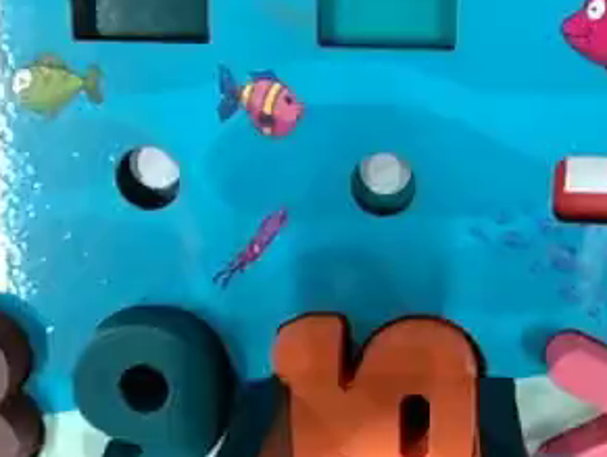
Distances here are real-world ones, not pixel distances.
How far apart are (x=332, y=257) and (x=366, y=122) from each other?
28mm

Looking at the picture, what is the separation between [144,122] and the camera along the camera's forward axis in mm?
159

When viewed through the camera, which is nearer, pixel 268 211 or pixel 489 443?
pixel 489 443

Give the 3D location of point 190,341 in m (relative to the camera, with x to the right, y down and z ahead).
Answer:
(-0.021, 0.021, 0.166)

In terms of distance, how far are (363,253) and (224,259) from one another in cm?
2.8

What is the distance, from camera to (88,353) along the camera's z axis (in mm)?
169

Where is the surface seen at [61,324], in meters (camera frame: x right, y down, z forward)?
(-0.048, 0.019, 0.175)

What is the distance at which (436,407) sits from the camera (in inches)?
6.25

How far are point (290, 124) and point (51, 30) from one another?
0.048m

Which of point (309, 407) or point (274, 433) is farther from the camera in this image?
point (309, 407)

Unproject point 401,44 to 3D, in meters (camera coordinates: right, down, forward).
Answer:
(0.018, -0.034, 0.149)

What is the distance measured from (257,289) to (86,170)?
0.040 m

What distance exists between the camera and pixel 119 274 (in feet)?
0.558

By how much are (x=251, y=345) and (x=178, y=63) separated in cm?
5.8

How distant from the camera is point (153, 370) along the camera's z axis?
17.2 cm

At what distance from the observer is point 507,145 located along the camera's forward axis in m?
0.151

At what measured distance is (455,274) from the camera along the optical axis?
16.0cm

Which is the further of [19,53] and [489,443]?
[19,53]

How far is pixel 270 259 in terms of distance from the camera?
6.49 inches

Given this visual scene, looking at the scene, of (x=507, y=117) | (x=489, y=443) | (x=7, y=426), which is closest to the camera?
(x=489, y=443)

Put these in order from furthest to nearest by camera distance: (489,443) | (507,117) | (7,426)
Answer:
(7,426) → (507,117) → (489,443)

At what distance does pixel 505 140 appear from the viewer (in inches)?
5.93

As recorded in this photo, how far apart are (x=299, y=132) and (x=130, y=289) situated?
0.155 feet
